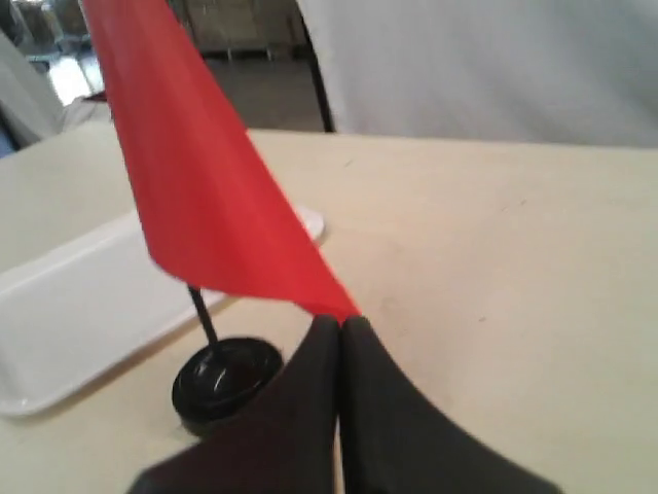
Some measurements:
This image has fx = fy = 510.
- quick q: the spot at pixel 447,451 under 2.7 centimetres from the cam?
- no
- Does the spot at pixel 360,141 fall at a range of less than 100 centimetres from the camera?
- yes
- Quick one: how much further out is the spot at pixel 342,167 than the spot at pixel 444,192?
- 8.1 centimetres
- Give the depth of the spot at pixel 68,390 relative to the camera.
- 31.3 centimetres
